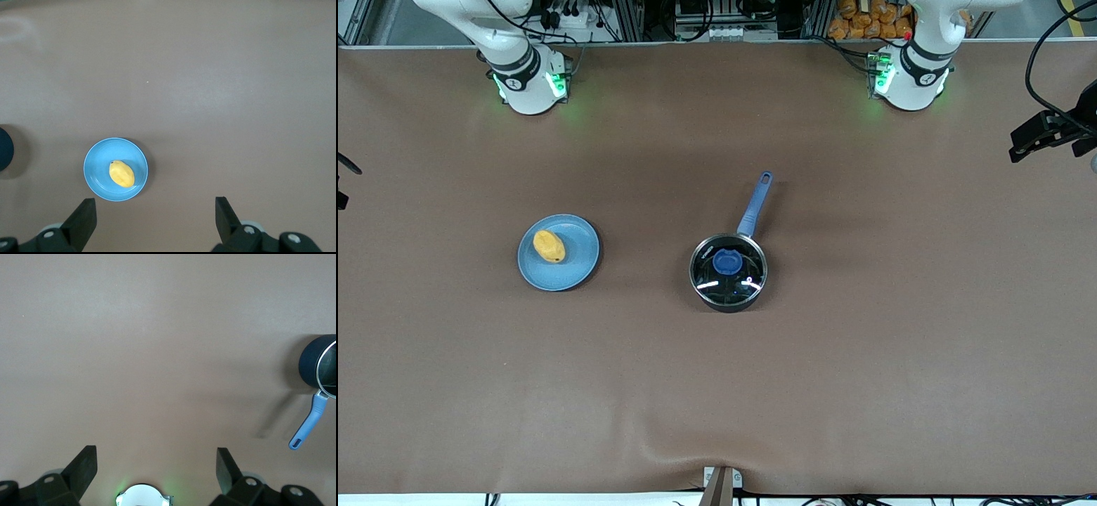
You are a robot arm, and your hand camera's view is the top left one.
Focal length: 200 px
Tell me if the potato at (121,174) would slide into a 14 centimetres opening without touching the sides.
Answer: Yes
Checking: how far is the potato at (121,174) from my camera right now, in cm? Digits only.
Answer: 58.4
Give an estimate of the overall length of the potato at (121,174). Answer in cm. Digits only.
Answer: 9.0
